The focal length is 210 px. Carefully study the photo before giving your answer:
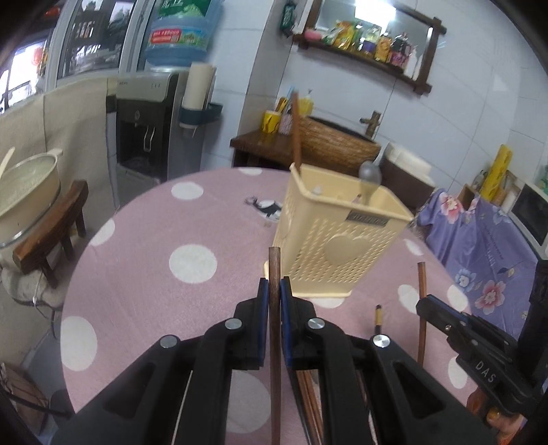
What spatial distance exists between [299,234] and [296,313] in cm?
11.8

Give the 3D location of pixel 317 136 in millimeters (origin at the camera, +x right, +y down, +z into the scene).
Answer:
(160, -350, 720)

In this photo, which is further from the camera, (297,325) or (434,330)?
(434,330)

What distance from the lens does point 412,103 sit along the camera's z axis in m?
0.80

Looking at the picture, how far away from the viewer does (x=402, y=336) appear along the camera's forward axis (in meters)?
0.25

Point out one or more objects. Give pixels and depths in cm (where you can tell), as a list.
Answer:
- cream utensil basket (337, 236): 20.6 cm
- blue water bottle (178, 39)
- brown chopstick (274, 270): 12.6 cm
- dispenser (147, 127): 61.8 cm
- shelf (365, 59)
- dotted tablecloth (144, 281): 23.0 cm

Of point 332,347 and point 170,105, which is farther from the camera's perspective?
point 170,105

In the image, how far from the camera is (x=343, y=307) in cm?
28.0

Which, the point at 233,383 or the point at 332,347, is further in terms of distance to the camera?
the point at 233,383

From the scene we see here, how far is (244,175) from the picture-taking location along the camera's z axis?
1.726 feet

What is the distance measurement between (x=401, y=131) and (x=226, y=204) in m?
1.07

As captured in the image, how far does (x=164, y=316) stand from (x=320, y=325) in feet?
0.67

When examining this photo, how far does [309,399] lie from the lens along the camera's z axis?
0.17m

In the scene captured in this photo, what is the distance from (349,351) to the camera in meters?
0.06

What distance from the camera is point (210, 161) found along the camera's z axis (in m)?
0.93

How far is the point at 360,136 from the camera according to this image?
90.1 centimetres

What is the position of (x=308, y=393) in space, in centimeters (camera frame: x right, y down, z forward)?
(3.6, 17.5, 17.3)

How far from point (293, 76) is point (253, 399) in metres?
1.29
